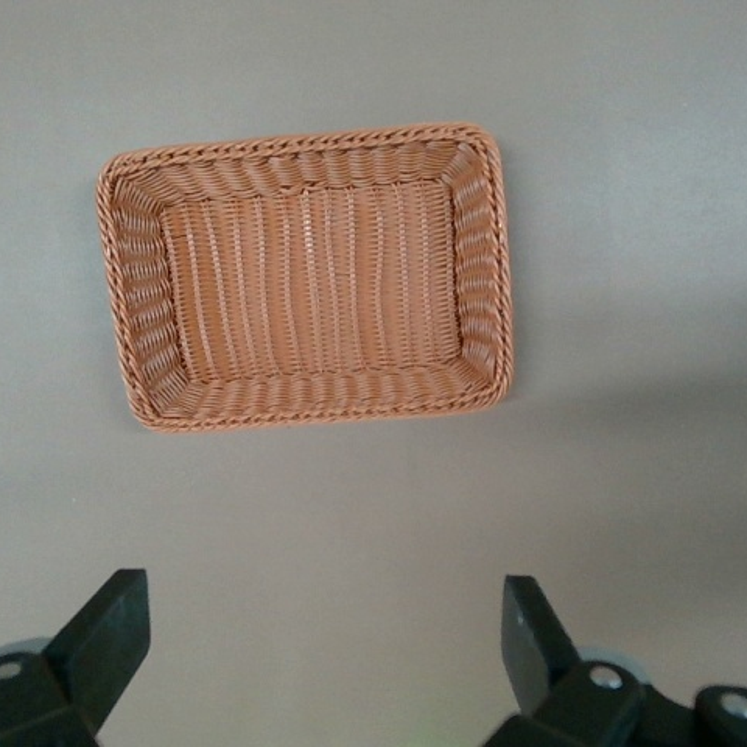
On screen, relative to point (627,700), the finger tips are higher.
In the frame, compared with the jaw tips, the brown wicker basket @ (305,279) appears higher.
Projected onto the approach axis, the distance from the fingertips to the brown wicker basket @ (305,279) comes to 42.4 cm.
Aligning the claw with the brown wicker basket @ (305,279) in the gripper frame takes 4.6 cm left and 12.2 cm up.
